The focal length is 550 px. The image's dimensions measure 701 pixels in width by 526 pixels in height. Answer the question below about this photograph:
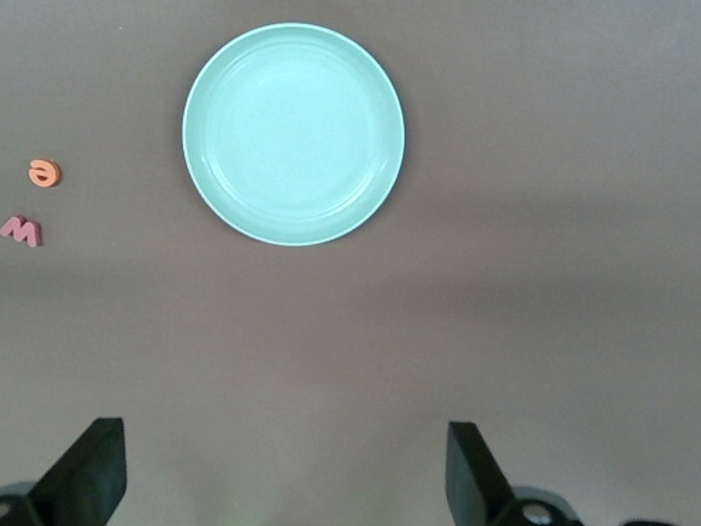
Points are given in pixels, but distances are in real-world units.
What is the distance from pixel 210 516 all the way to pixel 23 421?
24.0 centimetres

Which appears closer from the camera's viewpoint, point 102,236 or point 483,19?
point 483,19

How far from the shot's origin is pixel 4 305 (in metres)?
0.550

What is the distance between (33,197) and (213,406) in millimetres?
285

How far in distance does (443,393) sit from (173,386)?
0.294 m

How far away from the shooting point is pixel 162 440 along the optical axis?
61.6cm

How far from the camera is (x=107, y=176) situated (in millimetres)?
511

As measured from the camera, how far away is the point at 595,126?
52.3 cm

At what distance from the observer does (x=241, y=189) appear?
1.689 feet

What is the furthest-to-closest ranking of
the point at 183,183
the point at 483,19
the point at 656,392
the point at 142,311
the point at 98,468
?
the point at 656,392
the point at 142,311
the point at 183,183
the point at 483,19
the point at 98,468

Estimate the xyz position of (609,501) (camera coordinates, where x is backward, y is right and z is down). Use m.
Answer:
(-0.678, 0.308, 0.283)

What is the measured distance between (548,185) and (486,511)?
0.470m

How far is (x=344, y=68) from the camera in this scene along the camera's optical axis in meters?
0.482

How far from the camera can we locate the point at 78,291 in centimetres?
55.0

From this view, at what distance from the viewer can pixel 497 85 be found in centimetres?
50.4

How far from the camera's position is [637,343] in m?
0.606

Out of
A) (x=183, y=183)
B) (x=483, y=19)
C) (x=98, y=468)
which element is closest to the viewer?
(x=98, y=468)

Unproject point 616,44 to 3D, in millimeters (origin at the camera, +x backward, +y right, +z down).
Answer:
(-497, 242, -200)

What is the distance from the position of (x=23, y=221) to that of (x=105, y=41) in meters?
0.194

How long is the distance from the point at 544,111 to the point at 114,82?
0.399m

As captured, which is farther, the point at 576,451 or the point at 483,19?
the point at 576,451

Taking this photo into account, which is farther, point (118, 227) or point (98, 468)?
point (118, 227)

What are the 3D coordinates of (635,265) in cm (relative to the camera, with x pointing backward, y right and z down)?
(-57.5, 29.2, 0.2)
